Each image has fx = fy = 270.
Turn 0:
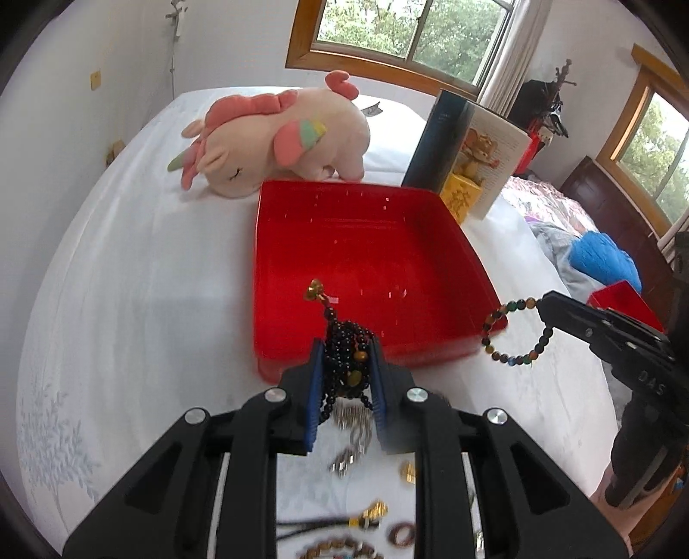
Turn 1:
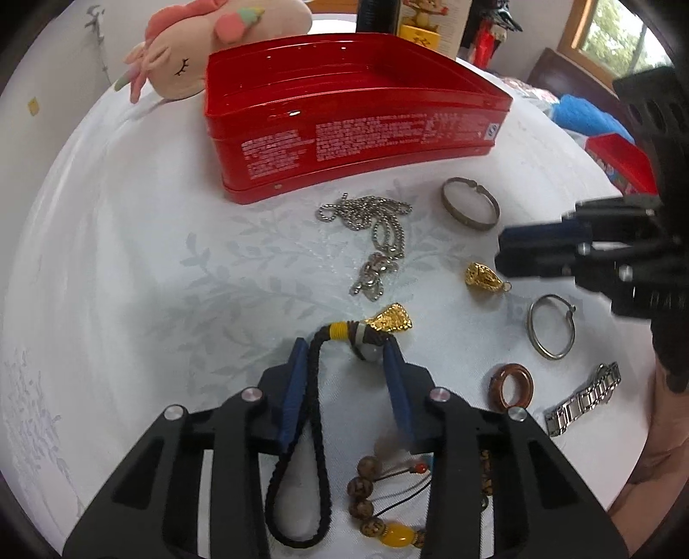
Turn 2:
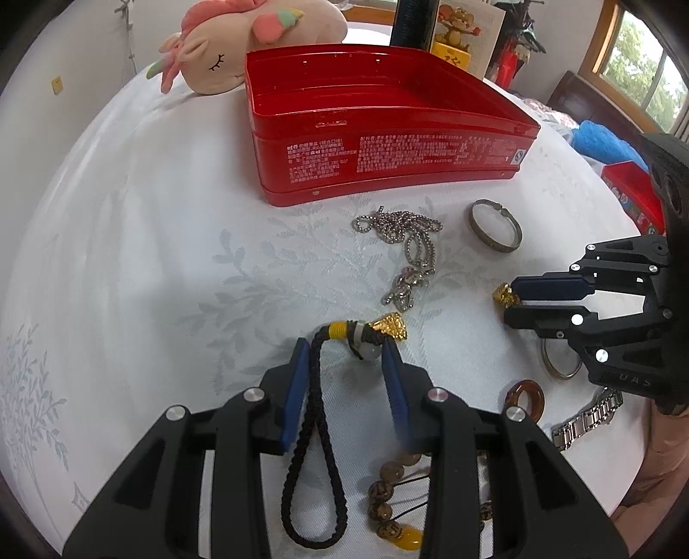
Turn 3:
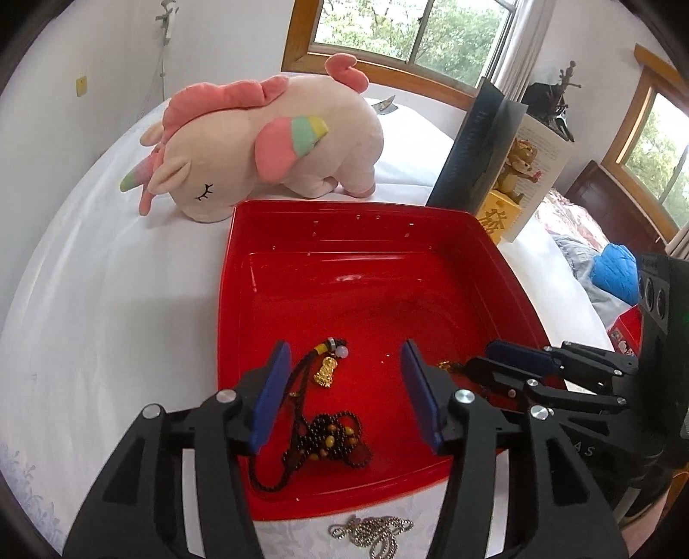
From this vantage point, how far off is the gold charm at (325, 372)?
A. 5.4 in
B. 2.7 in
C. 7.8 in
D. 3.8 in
C. 7.8 in

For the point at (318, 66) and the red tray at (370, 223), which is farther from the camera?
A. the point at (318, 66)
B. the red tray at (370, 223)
A. the point at (318, 66)

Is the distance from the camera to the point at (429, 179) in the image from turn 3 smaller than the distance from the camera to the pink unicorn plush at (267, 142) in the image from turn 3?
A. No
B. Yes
A. No

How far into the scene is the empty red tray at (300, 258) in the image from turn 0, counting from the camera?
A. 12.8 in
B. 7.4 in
A. 12.8 in

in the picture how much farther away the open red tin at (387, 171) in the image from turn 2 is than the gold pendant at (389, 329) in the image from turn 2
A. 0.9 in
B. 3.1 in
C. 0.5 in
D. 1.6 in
D. 1.6 in

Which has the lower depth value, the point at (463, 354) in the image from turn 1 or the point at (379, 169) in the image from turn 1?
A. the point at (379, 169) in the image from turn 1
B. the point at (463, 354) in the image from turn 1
B. the point at (463, 354) in the image from turn 1

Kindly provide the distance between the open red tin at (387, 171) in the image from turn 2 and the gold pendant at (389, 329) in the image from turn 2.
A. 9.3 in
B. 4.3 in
B. 4.3 in

